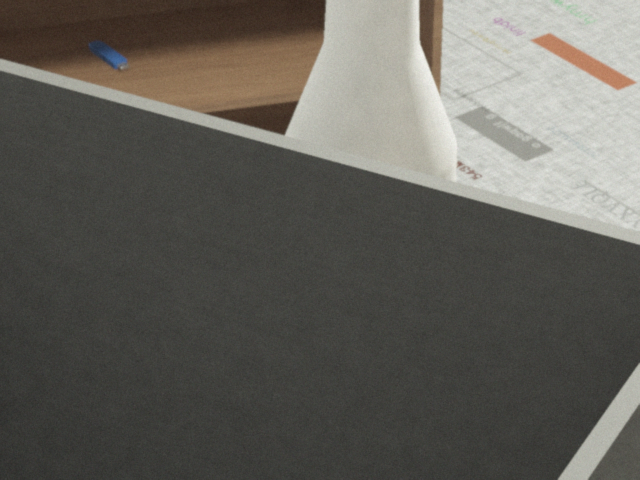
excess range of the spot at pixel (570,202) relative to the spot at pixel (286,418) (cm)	156.9
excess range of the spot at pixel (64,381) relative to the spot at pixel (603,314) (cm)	11.3
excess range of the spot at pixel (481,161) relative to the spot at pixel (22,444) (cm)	157.1
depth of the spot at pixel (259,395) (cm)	69.8
